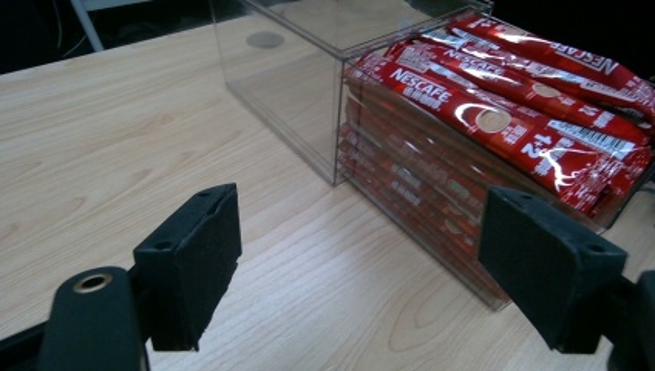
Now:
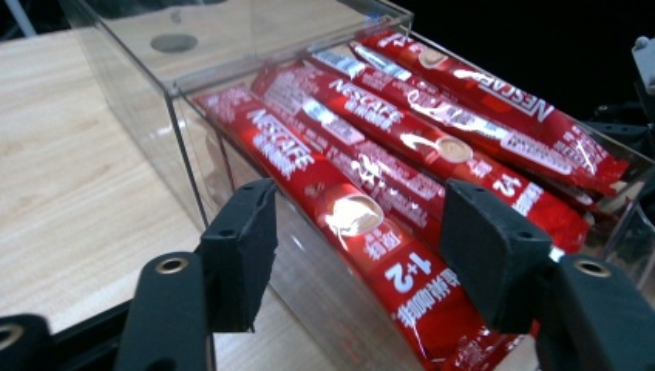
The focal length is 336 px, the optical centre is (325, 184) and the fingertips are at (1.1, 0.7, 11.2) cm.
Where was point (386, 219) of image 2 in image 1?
[512, 118]
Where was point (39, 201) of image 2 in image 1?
[197, 155]
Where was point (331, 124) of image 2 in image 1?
[453, 77]
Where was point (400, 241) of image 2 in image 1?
[526, 129]
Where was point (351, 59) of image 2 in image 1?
[453, 36]
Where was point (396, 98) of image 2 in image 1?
[495, 60]
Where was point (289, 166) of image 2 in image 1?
[435, 102]
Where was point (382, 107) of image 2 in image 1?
[487, 66]
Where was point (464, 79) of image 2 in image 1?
[543, 48]
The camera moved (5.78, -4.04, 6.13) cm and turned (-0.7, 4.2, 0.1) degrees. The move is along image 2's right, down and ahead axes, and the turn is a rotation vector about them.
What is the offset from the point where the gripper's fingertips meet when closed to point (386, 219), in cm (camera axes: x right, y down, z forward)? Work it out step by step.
In image 1: (512, 118)
Lens distortion: small
Corrected for the turn = (512, 118) rotated by (0.7, -4.2, -0.1) degrees = (481, 116)
Shift in y = 116 - 219 = -103 px
Pixels from centre = 116 - 184 = -68 px
Depth = (focal length × move down - pixels from centre × move ahead) / shift = (336 × (-4.04) - (-68) × 6.13) / (-103) = (-1357.44 - (-416.84)) / (-103) = -940.6 / (-103) = 9.1 cm
Right of the camera = (x - centre x) × depth / focal length = (386 - 325) × 9.1 / 336 = 1.7 cm
Down from the camera = (y - centre y) × depth / focal length = (219 - 184) × 9.1 / 336 = 0.9 cm
Offset = (right, down, depth) - fingertips = (1.7, 0.9, 9.1) - (1.1, 0.7, 11.2) = (0.6, 0.2, -2.1) cm
Is that point where the fingertips would close? yes
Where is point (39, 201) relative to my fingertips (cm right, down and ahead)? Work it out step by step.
In image 1: (197, 155)
Lens distortion: small
Corrected for the turn = (197, 155) rotated by (0.7, -4.2, -0.1) degrees = (168, 150)
Shift in x = 168 - 39 = 129 px
Pixels from centre = 168 - 325 = -157 px
Depth = (focal length × move right - pixels from centre × move ahead) / shift = (336 × 5.78 - (-157) × 6.13) / 129 = (1942.08 - (-962.41)) / 129 = 2904.49 / 129 = 22.5 cm
Right of the camera ≈ -19.5 cm
Down from the camera ≈ 1.1 cm
Offset = (right, down, depth) - fingertips = (-19.5, 1.1, 22.5) - (1.1, 0.7, 11.2) = (-20.6, 0.4, 11.3) cm
Is that point where the fingertips would close? no
